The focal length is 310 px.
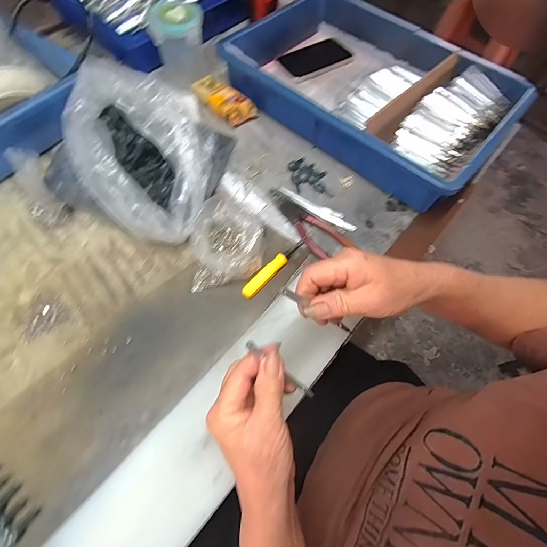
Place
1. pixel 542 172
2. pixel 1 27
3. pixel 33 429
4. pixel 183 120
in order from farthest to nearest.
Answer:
pixel 542 172 → pixel 1 27 → pixel 183 120 → pixel 33 429

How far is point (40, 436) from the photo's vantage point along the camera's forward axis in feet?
1.01

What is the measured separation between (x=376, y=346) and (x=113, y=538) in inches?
34.28

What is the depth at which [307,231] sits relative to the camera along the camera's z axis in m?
0.43

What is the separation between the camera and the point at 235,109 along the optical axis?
0.50 m

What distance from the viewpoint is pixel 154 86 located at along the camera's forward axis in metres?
0.37

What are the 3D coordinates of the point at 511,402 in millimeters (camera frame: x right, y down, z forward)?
(160, 87, 211)

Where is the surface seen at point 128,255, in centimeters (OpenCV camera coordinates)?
(-18.9, -2.4, 40.7)

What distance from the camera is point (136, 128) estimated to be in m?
0.42

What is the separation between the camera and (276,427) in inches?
9.04

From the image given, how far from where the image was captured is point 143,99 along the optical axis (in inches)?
14.74

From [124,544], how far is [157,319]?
20.6 cm

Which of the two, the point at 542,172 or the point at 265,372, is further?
the point at 542,172

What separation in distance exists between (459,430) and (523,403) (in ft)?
0.15

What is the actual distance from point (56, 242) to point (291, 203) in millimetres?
319

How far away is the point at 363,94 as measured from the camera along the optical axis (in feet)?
1.69

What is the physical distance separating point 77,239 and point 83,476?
27.6 cm

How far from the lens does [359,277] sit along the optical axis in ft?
0.82

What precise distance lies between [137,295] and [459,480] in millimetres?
359

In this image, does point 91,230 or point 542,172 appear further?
point 542,172

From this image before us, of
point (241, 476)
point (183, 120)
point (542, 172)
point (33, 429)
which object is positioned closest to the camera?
point (241, 476)

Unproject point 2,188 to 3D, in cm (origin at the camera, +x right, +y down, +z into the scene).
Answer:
(-37.7, -11.7, 43.5)

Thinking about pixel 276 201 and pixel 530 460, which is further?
pixel 276 201
